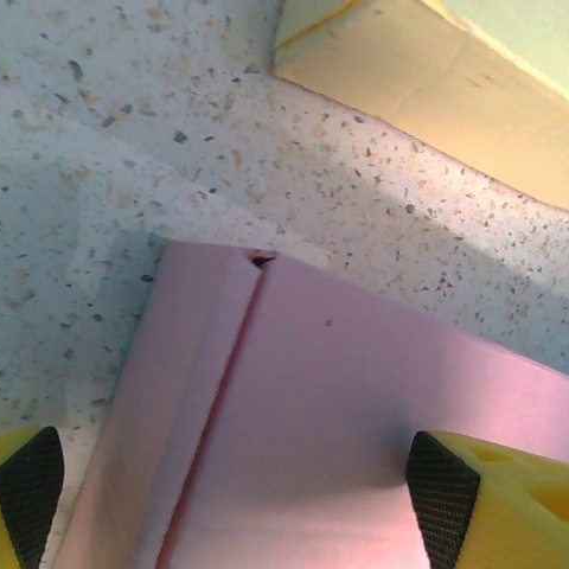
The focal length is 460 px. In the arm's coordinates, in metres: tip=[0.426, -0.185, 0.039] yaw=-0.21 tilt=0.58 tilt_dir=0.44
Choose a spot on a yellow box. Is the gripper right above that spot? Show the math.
Yellow box: pixel (442, 83)
Going straight down, the gripper lands at: (235, 453)
Error right in the image ≈ 0.051 m
Error up in the image ≈ 0.077 m
Image right, in the arm's axes = (cos(yaw), sin(yaw)) = (cos(-0.21), sin(-0.21)) = (0.978, -0.208)
Image up, in the arm's axes = (-sin(yaw), cos(yaw)) = (0.208, 0.978)
Move = error right × image right + error up × image up = 0.051 × (0.978, -0.208) + 0.077 × (0.208, 0.978) = (0.066, 0.065) m
Target = tip + move = (0.426, -0.185) + (0.066, 0.065) = (0.492, -0.120) m
Distance to move = √(0.066² + 0.065²) = 0.093 m
Lined up (within 0.02 m)? 0.093 ≥ 0.02, so no
